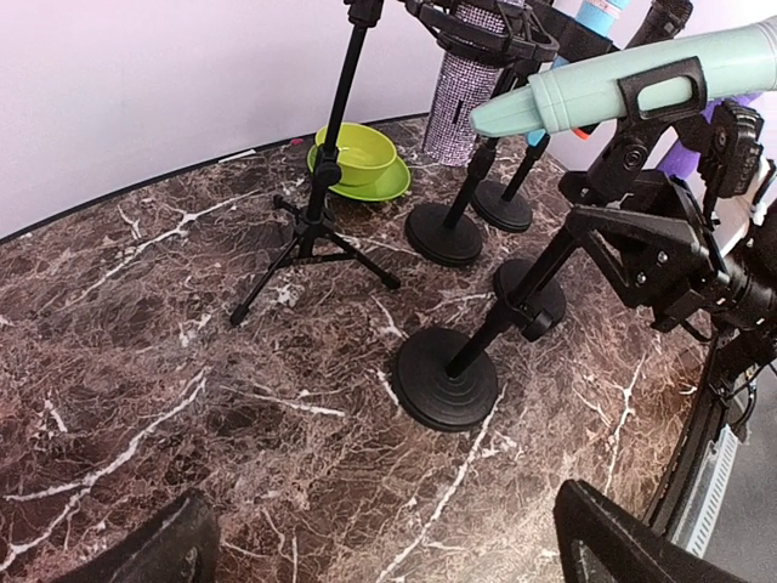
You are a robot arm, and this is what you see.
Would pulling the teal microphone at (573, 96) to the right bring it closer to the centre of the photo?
No

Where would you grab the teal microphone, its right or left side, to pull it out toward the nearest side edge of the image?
Right

